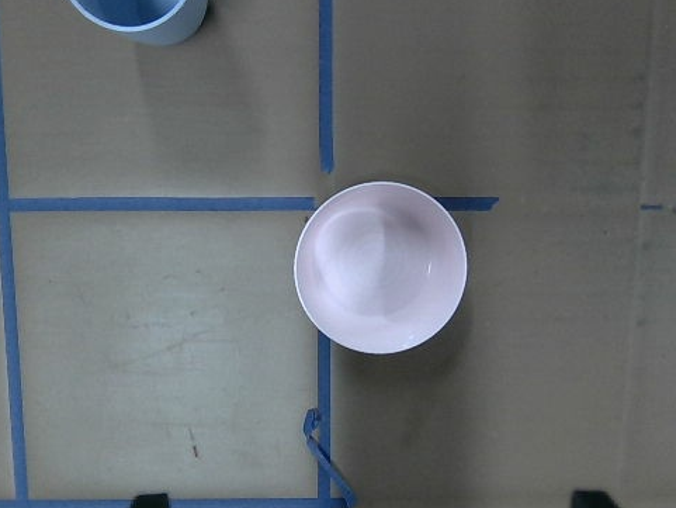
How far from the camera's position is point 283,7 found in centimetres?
46.6

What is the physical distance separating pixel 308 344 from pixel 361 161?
0.15m

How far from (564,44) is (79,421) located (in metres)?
0.46

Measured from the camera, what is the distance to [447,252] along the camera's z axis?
463 millimetres

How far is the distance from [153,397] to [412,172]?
0.26 meters

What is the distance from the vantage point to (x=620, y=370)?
1.683 feet

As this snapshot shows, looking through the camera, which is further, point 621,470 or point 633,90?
point 621,470

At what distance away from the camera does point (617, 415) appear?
518mm

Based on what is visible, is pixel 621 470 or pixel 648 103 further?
pixel 621 470

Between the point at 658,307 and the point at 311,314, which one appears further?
the point at 658,307

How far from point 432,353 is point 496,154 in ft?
0.52

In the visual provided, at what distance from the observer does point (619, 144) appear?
0.49 metres

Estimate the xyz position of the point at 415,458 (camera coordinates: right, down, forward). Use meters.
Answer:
(0.062, 0.163, 0.518)

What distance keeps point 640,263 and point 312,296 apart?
25.2 centimetres

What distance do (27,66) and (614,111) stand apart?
0.43 meters

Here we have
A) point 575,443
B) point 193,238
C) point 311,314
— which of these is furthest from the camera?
point 575,443

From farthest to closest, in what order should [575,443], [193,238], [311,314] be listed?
[575,443], [193,238], [311,314]

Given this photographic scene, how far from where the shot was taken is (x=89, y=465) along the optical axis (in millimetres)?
510

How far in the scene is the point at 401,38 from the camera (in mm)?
472

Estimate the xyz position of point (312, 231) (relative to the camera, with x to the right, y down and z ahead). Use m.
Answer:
(-0.018, -0.016, 0.468)

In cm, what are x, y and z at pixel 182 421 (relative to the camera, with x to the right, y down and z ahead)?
(-12.3, 13.2, 50.7)

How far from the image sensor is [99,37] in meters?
0.47

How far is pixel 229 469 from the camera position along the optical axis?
0.51 m
